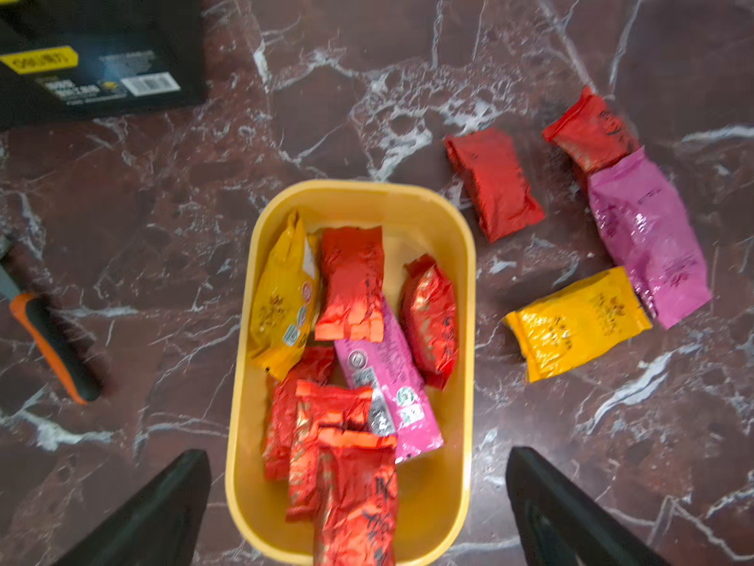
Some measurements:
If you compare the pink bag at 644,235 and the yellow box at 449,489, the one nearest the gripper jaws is the yellow box.
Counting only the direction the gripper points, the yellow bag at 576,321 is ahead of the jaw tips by 15cm.
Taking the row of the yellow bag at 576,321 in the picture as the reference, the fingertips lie below it.
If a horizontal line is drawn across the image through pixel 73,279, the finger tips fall below it.
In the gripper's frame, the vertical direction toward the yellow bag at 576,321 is down.
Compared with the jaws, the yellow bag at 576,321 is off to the right.
